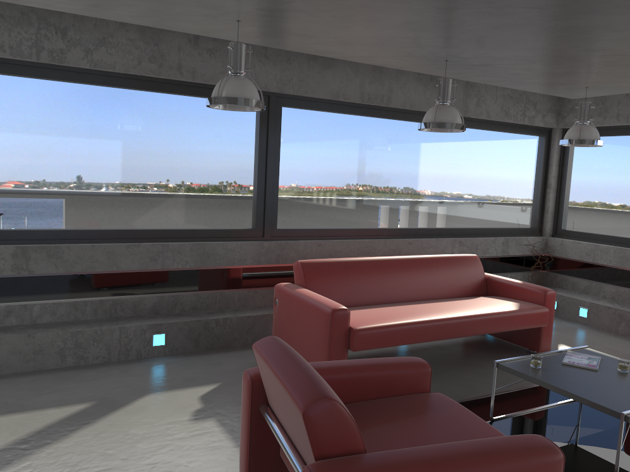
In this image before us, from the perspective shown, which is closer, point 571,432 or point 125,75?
point 571,432

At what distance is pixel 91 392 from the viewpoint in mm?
4106

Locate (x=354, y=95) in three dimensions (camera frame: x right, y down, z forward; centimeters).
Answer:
(42, -150, 598)

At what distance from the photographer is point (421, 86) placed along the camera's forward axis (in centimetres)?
640

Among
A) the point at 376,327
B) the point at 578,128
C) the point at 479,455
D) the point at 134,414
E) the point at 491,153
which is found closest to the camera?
the point at 479,455

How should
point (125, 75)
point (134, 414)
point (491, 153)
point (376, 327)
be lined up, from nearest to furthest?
point (134, 414), point (376, 327), point (125, 75), point (491, 153)

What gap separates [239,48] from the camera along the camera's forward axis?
11.9 feet

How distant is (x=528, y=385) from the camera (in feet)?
15.4

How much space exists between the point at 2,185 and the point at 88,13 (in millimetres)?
1774

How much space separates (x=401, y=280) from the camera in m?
5.50

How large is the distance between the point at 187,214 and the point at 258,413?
3002 millimetres

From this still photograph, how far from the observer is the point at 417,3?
3112 millimetres

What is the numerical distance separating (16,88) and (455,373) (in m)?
4.39

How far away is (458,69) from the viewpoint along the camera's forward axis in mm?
4895

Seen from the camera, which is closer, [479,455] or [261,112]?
[479,455]

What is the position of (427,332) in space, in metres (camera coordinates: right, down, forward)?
(0.93, 0.80, 4.62)

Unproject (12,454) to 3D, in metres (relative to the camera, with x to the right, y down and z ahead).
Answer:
(-1.72, 1.24, 3.19)

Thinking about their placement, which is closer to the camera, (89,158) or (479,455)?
(479,455)

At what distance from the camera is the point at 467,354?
5.46 m

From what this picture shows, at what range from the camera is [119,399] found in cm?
401

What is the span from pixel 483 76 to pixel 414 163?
1694 millimetres

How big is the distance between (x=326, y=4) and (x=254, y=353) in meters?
2.00

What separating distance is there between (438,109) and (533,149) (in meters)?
3.72
